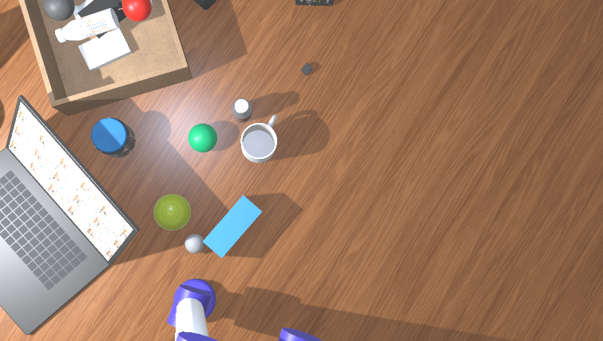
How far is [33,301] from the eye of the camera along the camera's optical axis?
4.441 ft

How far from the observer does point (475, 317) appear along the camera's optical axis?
145.1cm

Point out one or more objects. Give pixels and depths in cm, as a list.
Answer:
- bottle (241,110): 133.9 cm
- box (105,49): 139.6 cm
- mug (259,141): 143.3 cm

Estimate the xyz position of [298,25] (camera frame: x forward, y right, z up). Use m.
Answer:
(1.466, -0.008, 0.350)

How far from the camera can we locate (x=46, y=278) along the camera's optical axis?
53.51 inches

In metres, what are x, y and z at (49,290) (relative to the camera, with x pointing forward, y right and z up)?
(1.359, -0.569, -0.270)

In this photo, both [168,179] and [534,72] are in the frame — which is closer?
[168,179]

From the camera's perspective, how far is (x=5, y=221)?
1360 millimetres

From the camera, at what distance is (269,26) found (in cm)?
145.9

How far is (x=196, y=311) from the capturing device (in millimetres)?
1097

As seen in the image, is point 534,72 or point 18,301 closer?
point 18,301

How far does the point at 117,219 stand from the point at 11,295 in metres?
0.351

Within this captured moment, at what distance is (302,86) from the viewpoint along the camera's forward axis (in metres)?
1.456

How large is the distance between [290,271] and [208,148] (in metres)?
0.345

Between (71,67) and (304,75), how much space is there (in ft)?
1.789

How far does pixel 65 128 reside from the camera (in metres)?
1.400

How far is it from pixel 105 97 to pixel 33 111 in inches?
6.88
